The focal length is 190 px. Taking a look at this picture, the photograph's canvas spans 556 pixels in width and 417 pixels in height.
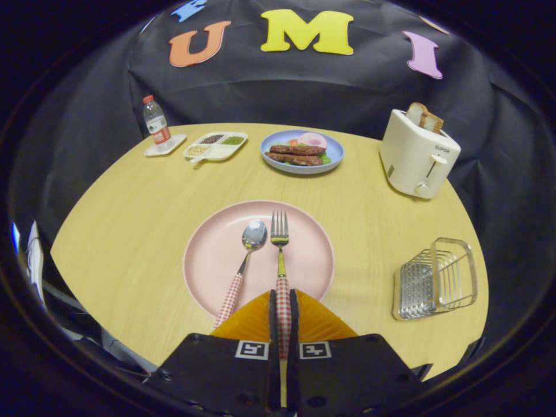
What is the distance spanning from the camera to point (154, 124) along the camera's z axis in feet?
1.31

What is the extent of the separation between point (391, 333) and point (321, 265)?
0.515 feet

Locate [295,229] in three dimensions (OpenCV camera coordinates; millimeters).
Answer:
(26, 36, 279)

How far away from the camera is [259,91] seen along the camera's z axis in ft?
1.91

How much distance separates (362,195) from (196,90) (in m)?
0.81

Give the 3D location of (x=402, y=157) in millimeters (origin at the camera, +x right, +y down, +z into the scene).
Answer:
(249, -122, 301)

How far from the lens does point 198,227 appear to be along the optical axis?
258mm

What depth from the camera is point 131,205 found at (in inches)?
13.23

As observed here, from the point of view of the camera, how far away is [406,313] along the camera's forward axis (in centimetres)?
15.3

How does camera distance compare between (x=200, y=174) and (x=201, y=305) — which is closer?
(x=201, y=305)

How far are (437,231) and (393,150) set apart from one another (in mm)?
230

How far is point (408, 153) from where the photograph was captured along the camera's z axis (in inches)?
11.07

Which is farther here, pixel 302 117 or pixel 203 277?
pixel 302 117

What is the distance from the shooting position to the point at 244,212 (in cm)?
29.4

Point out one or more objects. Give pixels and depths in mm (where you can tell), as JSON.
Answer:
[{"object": "spoon", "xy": [246, 258], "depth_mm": 243}, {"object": "wire cutlery holder", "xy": [435, 280]}, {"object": "white toaster", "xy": [417, 154], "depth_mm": 265}, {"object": "pink plate", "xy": [216, 255], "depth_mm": 249}, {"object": "fork", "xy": [280, 243], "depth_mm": 210}]

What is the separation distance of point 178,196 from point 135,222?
0.12 meters

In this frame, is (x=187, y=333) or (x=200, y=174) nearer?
(x=187, y=333)

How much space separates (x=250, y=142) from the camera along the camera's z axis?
0.50 meters
